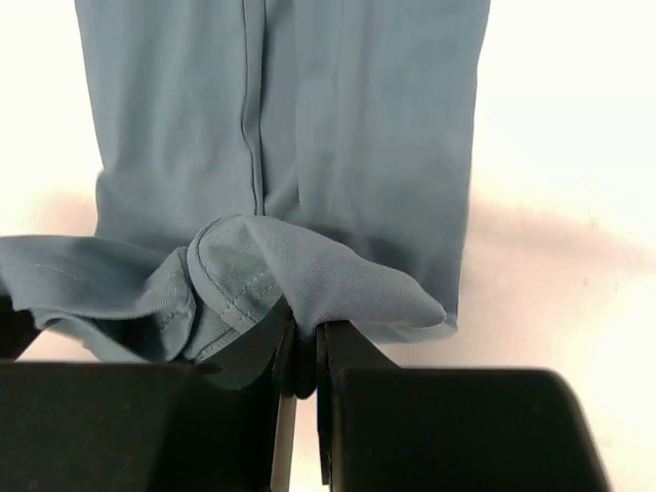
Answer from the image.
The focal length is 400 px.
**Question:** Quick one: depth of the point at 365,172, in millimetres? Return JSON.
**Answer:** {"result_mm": 208}

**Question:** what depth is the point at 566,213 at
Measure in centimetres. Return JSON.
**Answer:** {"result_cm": 20.3}

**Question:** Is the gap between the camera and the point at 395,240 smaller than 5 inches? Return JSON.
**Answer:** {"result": false}

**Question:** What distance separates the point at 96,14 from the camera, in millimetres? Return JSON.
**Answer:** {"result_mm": 246}

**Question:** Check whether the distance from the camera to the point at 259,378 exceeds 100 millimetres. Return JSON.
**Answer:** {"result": false}

